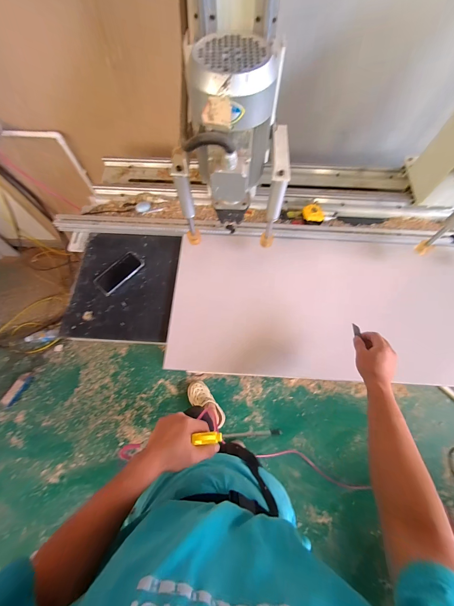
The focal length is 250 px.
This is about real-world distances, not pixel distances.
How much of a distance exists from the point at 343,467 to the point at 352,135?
1.554m

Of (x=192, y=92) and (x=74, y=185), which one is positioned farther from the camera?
(x=74, y=185)

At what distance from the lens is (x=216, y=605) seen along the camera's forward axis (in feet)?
0.731

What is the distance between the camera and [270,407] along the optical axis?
55.17 inches

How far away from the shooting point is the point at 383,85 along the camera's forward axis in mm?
903

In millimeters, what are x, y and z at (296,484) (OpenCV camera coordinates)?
(357, 934, 1270)

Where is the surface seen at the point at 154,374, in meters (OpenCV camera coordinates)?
(-0.426, 0.424, 1.458)

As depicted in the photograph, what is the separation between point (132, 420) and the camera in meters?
1.362

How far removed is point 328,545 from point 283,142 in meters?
1.676

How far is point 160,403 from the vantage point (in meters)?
1.418

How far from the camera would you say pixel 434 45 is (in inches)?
30.30

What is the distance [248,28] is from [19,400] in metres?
1.837

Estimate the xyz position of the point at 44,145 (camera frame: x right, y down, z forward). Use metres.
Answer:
(-0.815, -0.705, 1.103)

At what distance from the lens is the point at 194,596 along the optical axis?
22.1cm

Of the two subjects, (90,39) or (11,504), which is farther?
(11,504)

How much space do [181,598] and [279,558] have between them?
0.142m

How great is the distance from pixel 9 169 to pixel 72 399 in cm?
116.7

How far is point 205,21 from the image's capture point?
437mm

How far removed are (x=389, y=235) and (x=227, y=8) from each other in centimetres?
72.4

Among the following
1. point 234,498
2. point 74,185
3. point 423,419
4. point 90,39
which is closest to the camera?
point 234,498

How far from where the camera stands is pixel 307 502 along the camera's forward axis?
49.06 inches

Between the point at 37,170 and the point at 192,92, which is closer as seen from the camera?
the point at 192,92

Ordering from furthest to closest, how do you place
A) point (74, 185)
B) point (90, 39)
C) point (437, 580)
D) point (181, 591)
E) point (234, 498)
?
point (74, 185) > point (90, 39) > point (234, 498) > point (437, 580) > point (181, 591)
